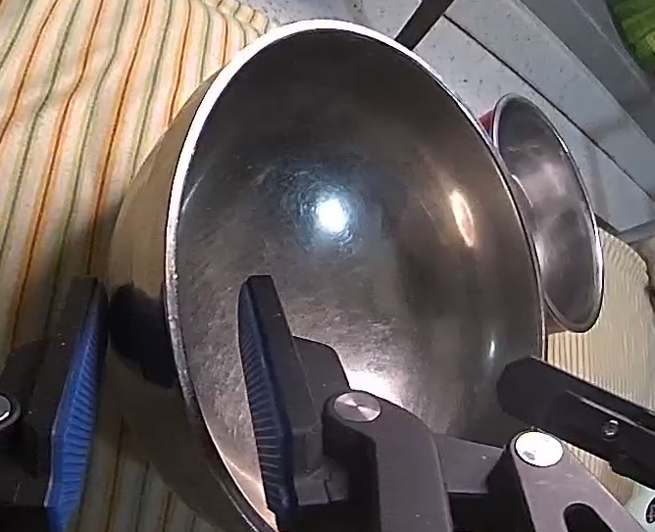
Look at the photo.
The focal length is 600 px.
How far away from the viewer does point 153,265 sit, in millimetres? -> 103 mm
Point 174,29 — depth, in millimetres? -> 205 mm
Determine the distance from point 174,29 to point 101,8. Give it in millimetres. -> 31 mm
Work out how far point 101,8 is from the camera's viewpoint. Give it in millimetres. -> 181 mm
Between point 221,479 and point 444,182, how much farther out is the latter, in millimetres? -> 101 mm
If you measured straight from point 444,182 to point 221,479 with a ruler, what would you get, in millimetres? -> 133 mm
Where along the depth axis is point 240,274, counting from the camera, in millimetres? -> 163 mm
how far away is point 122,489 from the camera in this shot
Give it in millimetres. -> 158 mm
